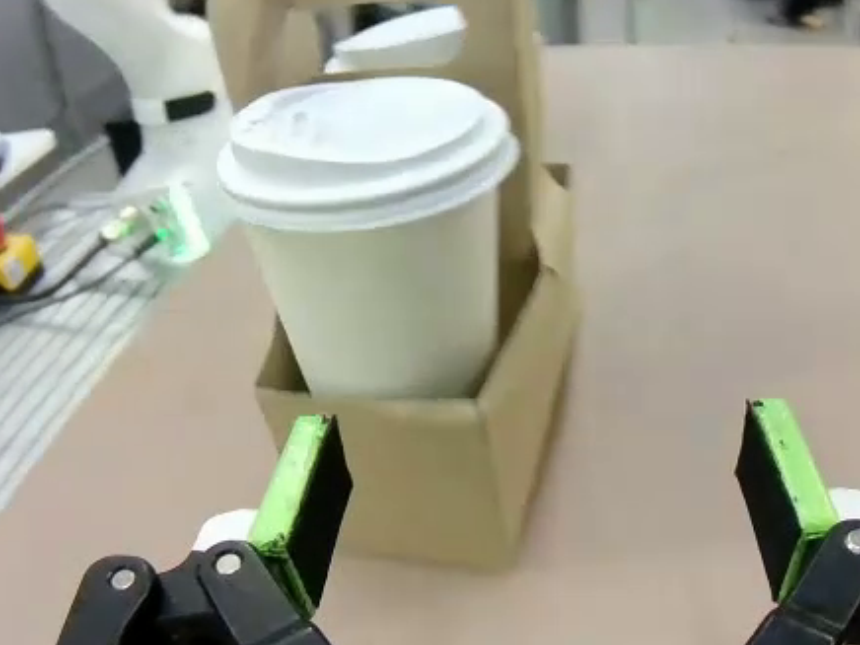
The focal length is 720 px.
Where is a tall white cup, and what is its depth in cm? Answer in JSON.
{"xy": [363, 184], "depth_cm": 17.7}
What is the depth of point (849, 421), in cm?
30.2
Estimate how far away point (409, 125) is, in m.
0.19
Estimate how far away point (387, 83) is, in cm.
21.8
